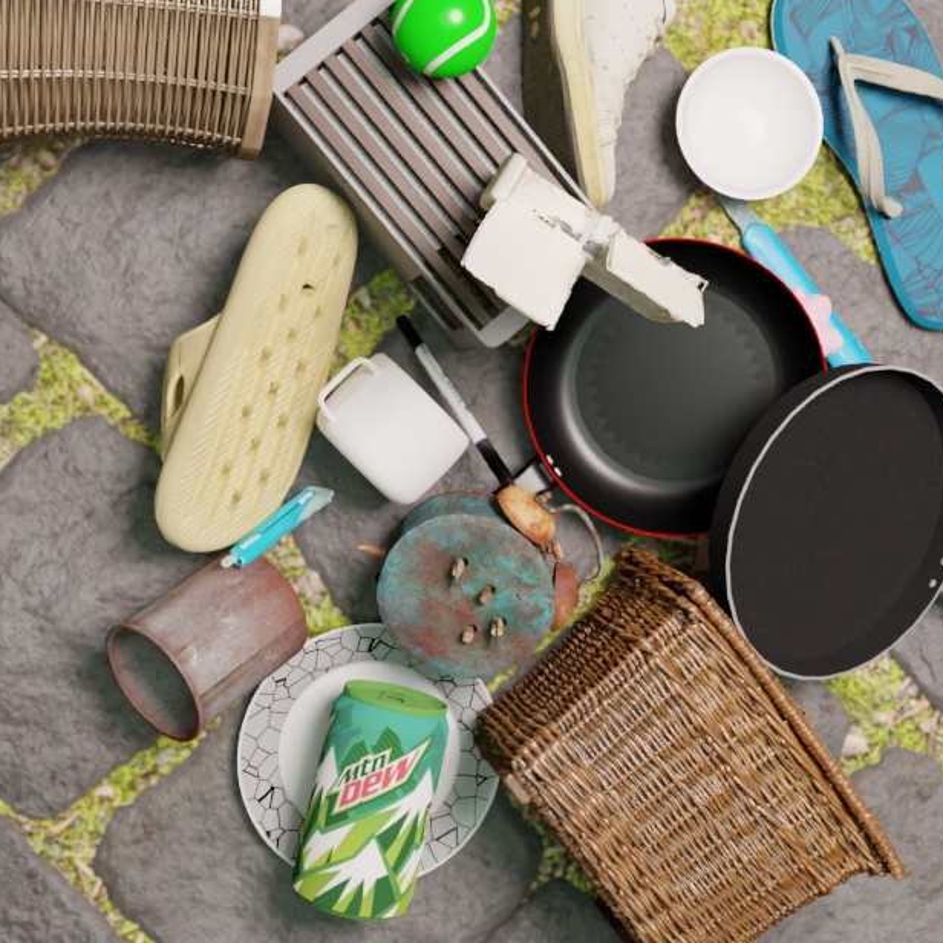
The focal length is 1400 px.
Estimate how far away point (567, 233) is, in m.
0.80
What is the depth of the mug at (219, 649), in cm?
95.2
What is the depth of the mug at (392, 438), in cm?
96.5
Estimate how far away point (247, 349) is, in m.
0.93
